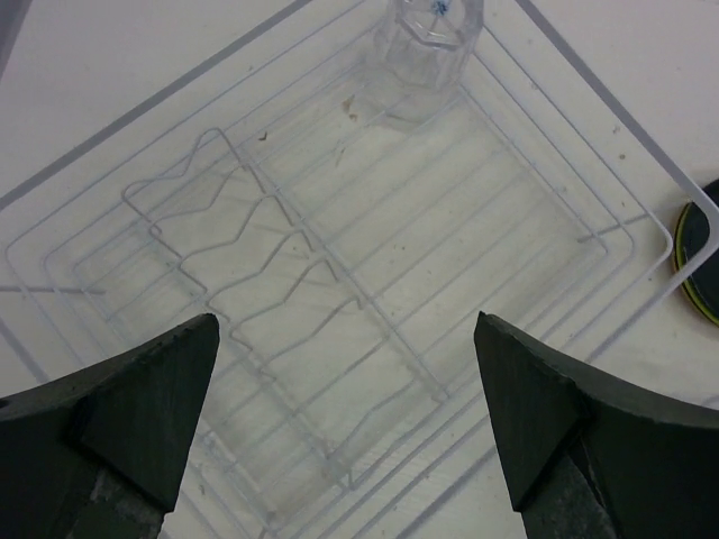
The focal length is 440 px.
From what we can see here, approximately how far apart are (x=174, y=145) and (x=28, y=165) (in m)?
0.12

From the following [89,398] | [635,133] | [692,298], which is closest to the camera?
[89,398]

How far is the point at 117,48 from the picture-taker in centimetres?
38.9

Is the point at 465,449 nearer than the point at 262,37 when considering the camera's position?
Yes

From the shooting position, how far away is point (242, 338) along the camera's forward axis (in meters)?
0.37

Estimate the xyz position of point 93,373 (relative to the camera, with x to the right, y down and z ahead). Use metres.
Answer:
(-0.059, 0.022, 0.094)

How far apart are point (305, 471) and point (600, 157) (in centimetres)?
37.0

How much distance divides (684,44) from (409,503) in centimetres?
51.9

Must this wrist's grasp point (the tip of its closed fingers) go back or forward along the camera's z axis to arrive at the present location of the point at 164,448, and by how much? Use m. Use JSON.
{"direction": "back", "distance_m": 0.039}

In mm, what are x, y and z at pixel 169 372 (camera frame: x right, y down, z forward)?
(-50, 25, 111)

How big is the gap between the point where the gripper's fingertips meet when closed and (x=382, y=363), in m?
0.23

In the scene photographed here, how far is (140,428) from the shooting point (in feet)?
0.32

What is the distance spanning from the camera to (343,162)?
39.4 cm

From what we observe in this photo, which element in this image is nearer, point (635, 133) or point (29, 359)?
point (29, 359)

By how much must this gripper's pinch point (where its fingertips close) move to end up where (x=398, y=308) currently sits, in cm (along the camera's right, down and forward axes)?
(3.6, 0.6, 23.3)

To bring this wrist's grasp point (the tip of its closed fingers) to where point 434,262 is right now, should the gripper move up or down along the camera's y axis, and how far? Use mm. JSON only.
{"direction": "up", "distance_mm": 34}

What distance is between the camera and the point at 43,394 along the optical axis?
0.272ft

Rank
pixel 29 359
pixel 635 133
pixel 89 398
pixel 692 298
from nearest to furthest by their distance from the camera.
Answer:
1. pixel 89 398
2. pixel 29 359
3. pixel 692 298
4. pixel 635 133

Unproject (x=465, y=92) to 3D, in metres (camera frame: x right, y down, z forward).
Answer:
(0.094, -0.171, 0.414)

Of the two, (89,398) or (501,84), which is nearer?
(89,398)

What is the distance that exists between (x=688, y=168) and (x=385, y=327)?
13.24 inches

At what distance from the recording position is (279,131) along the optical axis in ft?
1.29

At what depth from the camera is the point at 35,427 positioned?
0.07 meters

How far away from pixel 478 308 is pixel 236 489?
0.25 meters

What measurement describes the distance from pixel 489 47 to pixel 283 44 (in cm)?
19.7

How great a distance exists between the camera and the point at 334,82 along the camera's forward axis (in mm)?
403

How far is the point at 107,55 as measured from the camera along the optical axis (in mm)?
388
